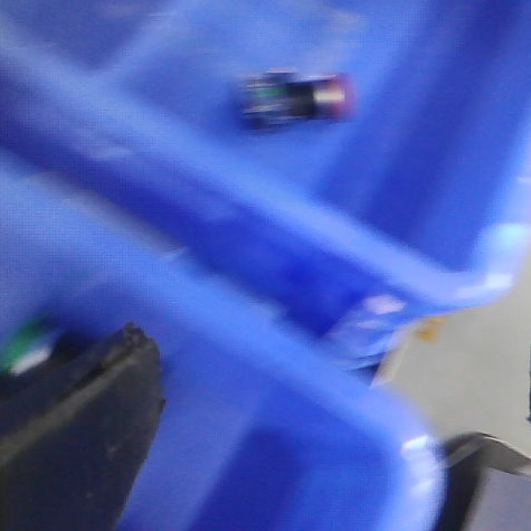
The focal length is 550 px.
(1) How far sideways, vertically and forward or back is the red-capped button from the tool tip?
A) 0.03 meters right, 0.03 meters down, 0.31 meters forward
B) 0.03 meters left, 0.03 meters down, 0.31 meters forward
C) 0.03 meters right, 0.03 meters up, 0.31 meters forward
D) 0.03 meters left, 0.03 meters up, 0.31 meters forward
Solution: D)
